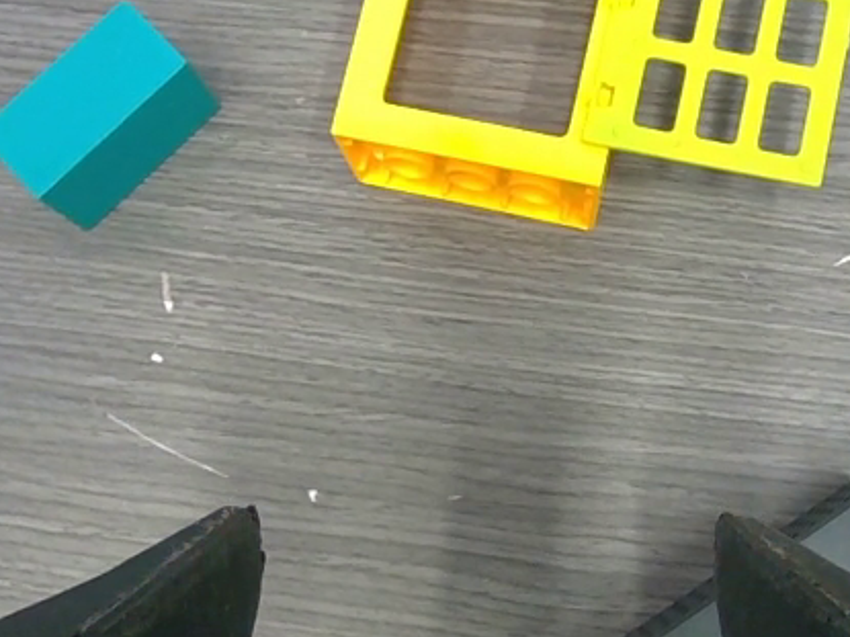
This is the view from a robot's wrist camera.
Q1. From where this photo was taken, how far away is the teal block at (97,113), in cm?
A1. About 21.4 centimeters.

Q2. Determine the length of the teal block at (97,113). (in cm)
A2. About 5.0 centimeters.

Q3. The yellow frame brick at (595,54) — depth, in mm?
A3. The camera is 202 millimeters from the yellow frame brick at (595,54).

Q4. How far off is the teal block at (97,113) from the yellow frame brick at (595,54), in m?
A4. It's about 0.121 meters.

